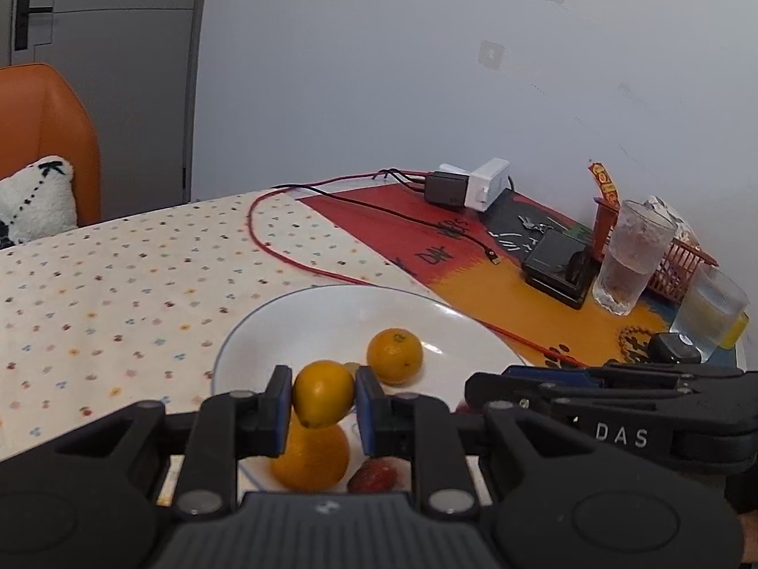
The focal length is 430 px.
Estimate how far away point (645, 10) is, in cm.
48.5
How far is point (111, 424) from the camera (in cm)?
8.6
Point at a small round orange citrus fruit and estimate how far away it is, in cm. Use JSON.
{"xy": [322, 391], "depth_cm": 13.9}
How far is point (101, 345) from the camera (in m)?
0.282
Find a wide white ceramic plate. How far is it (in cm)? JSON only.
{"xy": [307, 316], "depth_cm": 30.4}
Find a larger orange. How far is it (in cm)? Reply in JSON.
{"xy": [311, 458], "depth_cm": 19.3}
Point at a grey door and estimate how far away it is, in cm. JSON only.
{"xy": [100, 49], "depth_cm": 136.1}
